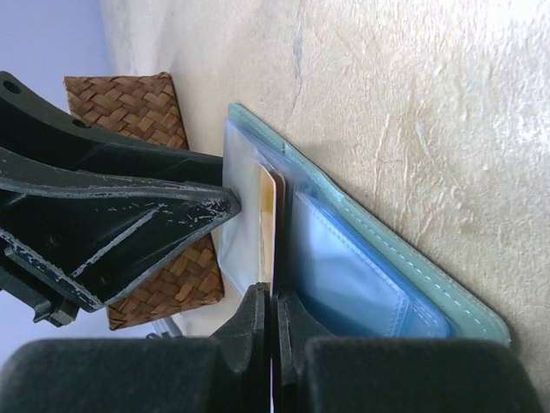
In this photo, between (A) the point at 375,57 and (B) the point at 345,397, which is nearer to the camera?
(B) the point at 345,397

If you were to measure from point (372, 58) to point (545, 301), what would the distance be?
0.07 metres

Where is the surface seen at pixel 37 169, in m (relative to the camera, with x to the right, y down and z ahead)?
(-0.094, -0.015, 0.150)

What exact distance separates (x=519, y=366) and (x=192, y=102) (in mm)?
265

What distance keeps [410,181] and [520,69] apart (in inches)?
1.43

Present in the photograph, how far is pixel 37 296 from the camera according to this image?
16.6cm

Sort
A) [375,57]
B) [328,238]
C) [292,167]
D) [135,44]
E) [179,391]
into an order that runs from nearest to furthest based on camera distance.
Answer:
[179,391] → [375,57] → [328,238] → [292,167] → [135,44]

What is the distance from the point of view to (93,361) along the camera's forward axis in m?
0.03

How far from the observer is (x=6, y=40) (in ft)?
2.21

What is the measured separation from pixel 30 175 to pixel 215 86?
0.11 m

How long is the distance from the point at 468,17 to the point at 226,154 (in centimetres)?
13.7

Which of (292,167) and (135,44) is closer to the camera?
(292,167)

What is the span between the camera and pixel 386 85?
101 mm

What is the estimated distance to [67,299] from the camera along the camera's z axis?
17.5 cm

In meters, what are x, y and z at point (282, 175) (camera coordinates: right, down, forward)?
(0.003, -0.012, 0.148)

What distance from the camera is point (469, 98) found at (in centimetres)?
8.0

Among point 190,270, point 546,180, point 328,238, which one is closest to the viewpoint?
point 546,180

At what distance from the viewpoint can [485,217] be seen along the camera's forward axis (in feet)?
0.27

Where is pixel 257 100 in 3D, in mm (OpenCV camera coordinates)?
(-8, -48, 173)

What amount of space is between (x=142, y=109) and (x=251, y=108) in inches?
5.56

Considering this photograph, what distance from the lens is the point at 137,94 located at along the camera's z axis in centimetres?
28.9

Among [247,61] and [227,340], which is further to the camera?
[247,61]

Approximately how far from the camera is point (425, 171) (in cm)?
9.4
